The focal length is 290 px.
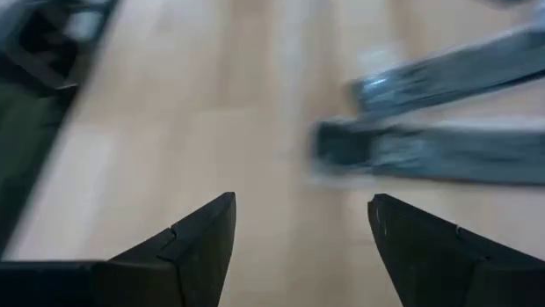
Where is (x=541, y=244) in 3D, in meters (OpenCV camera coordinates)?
(0.110, 0.037, 0.116)

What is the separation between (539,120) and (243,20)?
0.19 m

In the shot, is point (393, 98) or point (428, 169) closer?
point (428, 169)

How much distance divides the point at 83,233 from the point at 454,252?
176 millimetres

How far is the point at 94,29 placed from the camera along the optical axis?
25.3cm

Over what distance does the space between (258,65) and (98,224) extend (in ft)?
0.45

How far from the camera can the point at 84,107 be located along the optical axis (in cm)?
20.6

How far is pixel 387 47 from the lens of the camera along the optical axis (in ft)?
0.59

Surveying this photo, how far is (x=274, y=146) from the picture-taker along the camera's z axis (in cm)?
16.2

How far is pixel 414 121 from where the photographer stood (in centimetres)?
15.2

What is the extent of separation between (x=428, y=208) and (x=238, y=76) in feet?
0.45

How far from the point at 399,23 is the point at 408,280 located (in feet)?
0.56

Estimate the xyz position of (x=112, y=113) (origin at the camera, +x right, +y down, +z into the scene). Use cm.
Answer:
(-11.1, -2.7, 19.8)

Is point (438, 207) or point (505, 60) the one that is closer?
point (438, 207)

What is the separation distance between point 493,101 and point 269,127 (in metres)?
0.12

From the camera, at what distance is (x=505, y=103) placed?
147 millimetres

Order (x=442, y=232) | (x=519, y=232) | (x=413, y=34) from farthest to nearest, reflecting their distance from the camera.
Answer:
1. (x=413, y=34)
2. (x=519, y=232)
3. (x=442, y=232)

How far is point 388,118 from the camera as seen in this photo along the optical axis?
6.16 inches

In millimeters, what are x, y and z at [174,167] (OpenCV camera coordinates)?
(-57, 8, 168)

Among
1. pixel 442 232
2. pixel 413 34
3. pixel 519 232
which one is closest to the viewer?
pixel 442 232

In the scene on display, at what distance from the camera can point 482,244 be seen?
0.07m

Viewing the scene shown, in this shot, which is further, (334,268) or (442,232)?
(334,268)

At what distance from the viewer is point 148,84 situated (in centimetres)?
20.5
